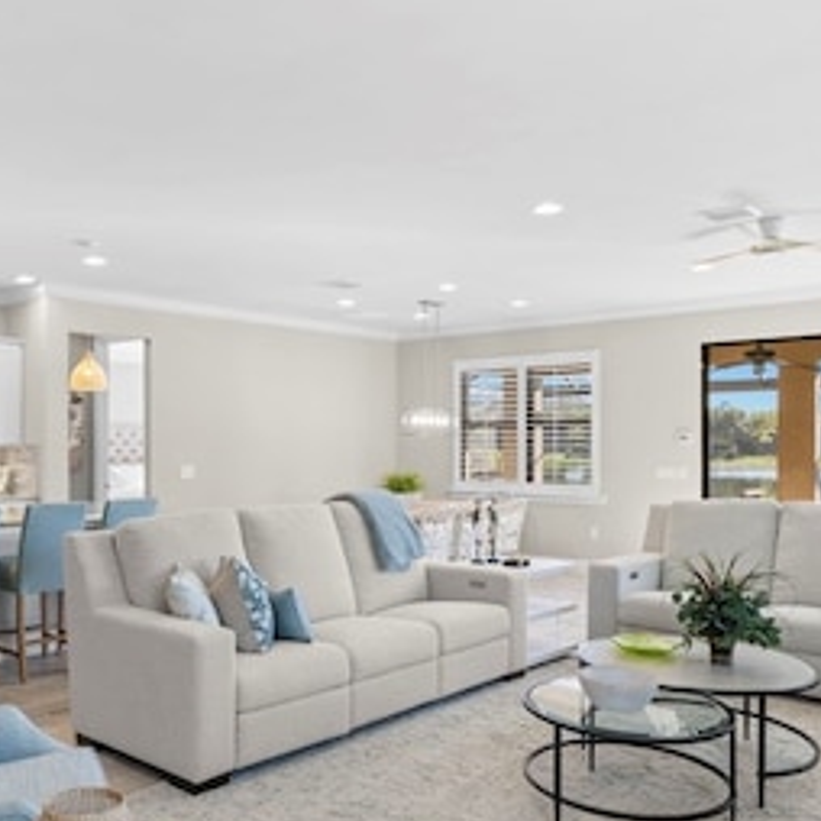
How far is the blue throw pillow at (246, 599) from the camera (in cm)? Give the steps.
Edge pixels: (226, 556), (262, 652)
Physical size ≈ 41.5 cm
Size in the image = sqrt((262 - 226)^2 + (652 - 556)^2) = 103 px
Focal length ≈ 940 px
Distance = focal length * physical size / size in the image = 940 * 41.5 / 103 = 378.7 cm
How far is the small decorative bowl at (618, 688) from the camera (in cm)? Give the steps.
Edge pixels: (582, 688), (657, 688)
Physical size ≈ 25.1 cm
Size in the image = 657 - 582 = 75 px
Distance = focal length * physical size / size in the image = 940 * 25.1 / 75 = 314.6 cm
